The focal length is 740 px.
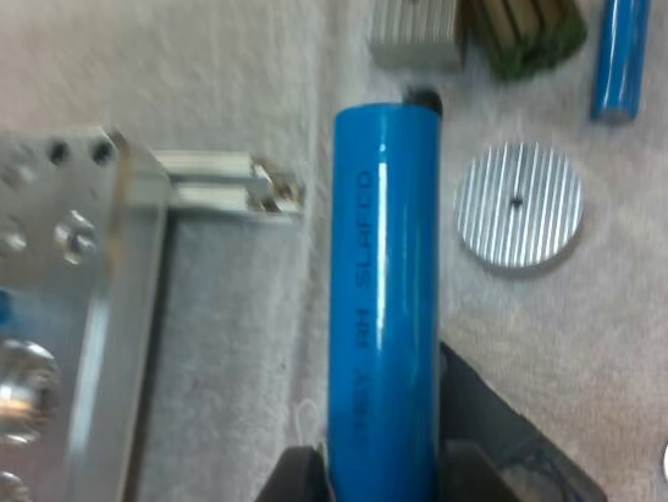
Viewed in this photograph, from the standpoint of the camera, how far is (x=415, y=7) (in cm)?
31.0

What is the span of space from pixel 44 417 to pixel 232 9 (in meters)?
0.207

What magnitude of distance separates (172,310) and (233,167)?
7.2 cm

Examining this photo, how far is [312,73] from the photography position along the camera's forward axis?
0.347m

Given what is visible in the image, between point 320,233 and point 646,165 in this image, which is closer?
point 646,165

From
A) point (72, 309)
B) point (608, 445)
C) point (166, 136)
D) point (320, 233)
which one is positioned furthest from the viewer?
point (166, 136)

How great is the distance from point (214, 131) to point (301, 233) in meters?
0.070

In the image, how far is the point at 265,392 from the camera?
0.319 meters

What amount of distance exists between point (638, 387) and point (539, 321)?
4.3 cm

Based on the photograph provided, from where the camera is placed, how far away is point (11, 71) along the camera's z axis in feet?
1.320

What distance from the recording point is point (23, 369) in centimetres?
29.6

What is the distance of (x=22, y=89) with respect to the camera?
0.397m

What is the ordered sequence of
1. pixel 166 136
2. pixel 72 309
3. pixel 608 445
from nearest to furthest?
pixel 608 445
pixel 72 309
pixel 166 136

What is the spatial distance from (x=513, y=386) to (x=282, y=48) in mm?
188

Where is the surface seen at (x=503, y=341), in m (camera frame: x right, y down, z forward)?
(0.068, 0.036, 0.294)

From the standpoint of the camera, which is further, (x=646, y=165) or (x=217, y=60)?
(x=217, y=60)

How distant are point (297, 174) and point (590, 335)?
0.143m

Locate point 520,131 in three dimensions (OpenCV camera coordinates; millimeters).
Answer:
(78, -50, 310)

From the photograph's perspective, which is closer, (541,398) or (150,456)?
(541,398)

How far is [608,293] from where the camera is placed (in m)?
0.286

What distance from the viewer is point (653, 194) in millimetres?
288

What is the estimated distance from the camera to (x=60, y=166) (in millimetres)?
309

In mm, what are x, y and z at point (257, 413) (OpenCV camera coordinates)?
(-33, 70, 318)
